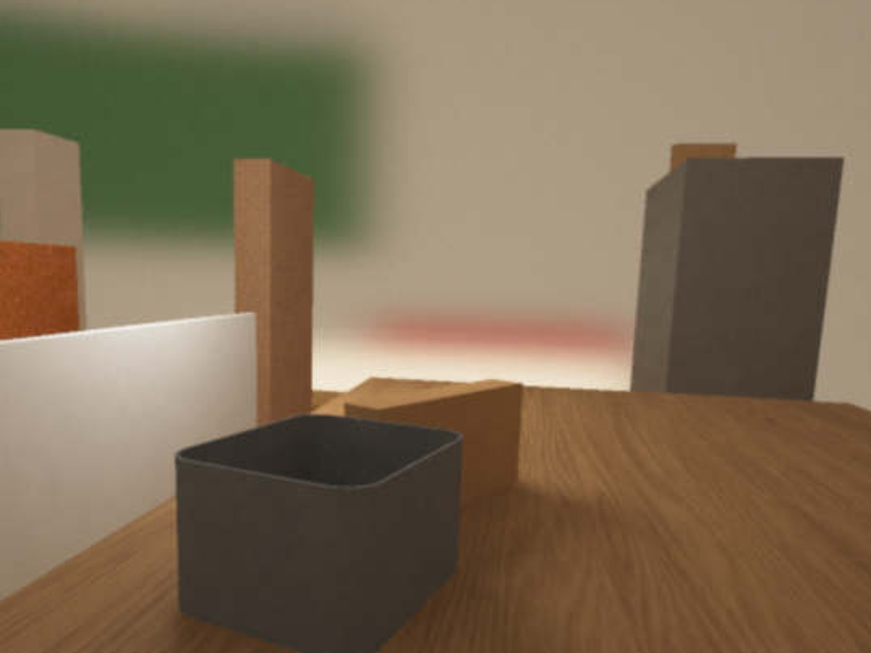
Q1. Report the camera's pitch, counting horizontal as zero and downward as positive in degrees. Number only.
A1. 4

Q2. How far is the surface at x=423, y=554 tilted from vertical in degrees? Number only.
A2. 0

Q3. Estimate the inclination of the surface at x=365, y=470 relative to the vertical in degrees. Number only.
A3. 0

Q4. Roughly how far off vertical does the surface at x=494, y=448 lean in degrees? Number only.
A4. 0

